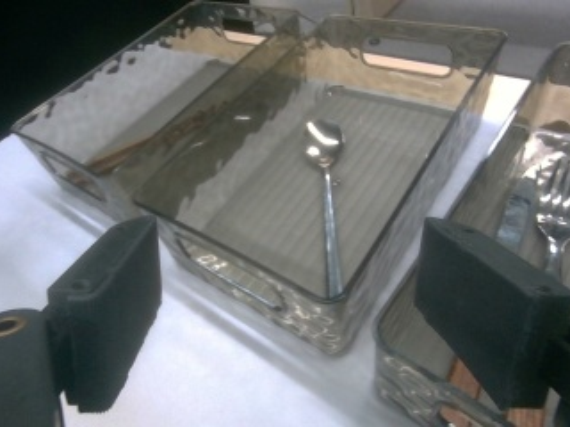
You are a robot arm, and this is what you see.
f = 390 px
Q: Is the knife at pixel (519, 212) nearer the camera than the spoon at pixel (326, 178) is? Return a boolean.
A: true
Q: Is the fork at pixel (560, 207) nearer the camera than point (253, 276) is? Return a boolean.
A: false
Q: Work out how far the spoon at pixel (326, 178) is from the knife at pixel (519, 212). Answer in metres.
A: 0.141 metres
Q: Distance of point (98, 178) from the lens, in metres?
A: 0.271 metres
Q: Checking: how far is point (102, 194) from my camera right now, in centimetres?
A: 30.2 centimetres
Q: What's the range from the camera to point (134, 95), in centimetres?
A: 43.0 centimetres
